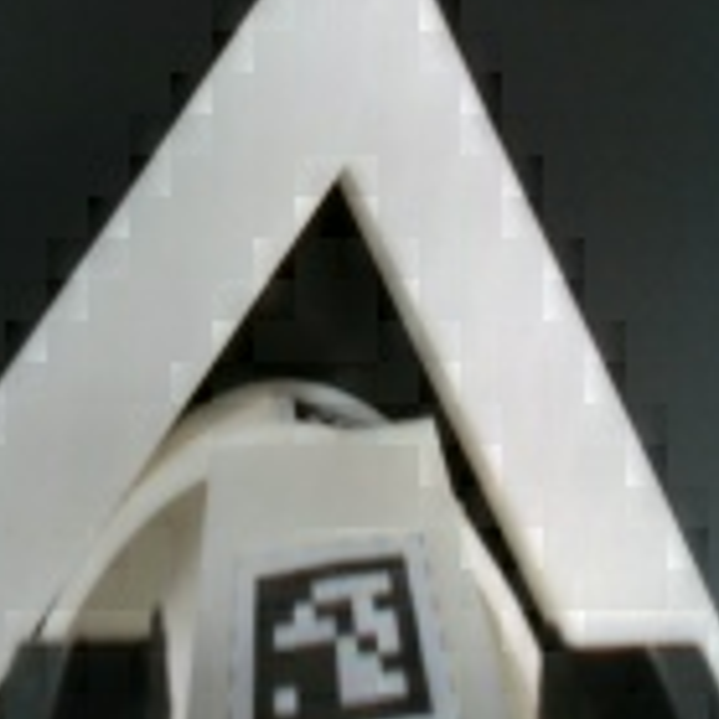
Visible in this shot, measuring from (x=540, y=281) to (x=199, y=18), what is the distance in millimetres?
72

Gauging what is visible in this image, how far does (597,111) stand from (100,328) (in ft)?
0.335

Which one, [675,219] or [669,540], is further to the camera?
[675,219]

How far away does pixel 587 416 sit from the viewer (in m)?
0.143

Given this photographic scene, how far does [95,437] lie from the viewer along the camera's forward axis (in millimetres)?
131

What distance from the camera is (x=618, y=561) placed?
14.5cm

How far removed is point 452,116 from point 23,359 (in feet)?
0.242

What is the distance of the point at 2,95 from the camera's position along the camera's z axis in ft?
0.507

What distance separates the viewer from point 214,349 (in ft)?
0.438

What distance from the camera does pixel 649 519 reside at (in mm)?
145

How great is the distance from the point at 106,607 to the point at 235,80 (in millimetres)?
60

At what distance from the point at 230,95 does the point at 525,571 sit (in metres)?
0.068

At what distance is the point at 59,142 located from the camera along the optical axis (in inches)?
6.16

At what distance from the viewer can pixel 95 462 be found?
132 mm

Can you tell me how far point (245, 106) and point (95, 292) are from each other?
0.030 meters

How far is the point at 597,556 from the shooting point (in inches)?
5.69

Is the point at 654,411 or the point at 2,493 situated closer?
the point at 2,493

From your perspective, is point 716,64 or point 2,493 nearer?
point 2,493

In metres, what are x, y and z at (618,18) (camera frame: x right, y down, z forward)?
(0.053, -0.039, 0.169)

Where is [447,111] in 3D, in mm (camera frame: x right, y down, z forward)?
(15, -23, 136)

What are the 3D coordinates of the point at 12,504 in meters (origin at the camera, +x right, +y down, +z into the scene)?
(-0.056, 0.013, 0.130)
